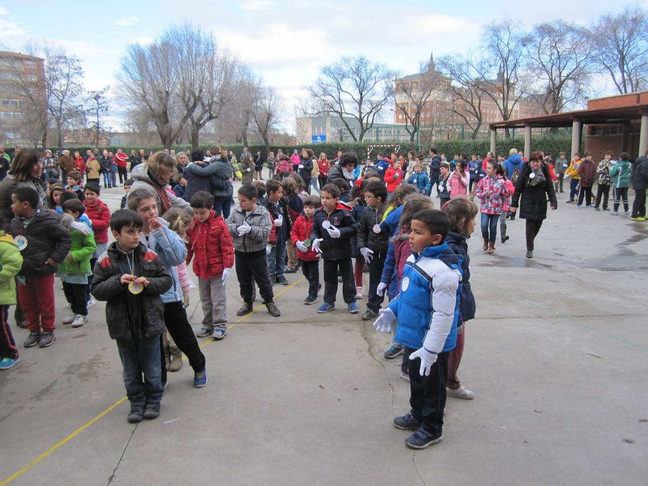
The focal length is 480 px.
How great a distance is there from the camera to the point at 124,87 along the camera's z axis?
39.0m

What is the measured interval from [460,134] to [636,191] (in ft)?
95.5

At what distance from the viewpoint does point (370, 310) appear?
5.57 metres

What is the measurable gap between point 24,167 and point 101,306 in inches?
80.6

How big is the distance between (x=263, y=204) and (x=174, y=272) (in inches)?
118

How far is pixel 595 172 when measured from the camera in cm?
1519

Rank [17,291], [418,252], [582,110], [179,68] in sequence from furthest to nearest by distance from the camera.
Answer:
[179,68] > [582,110] > [17,291] > [418,252]

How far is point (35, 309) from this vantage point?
16.2 ft

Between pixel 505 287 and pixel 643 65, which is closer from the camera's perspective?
pixel 505 287

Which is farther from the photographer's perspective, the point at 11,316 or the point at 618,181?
the point at 618,181

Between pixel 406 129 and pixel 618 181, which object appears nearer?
pixel 618 181

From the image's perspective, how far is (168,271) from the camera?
11.9 feet

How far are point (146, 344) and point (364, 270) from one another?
15.4 ft

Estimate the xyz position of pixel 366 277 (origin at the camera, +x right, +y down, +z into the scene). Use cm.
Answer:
(68, 54, 753)

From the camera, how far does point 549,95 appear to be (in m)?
50.7

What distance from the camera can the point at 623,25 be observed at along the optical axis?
4494 centimetres

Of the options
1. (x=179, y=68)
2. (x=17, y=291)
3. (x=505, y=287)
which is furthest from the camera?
(x=179, y=68)

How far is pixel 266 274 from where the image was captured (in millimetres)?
5758

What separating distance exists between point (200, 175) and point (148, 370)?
6108 mm

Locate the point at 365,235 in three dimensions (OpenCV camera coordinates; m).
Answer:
(0.49, -0.09, 5.67)

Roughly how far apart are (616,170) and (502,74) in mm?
42581

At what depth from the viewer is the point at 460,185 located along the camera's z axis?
11.9m

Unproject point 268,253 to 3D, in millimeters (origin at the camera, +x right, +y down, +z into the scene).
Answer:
(-764, 145, 6578)
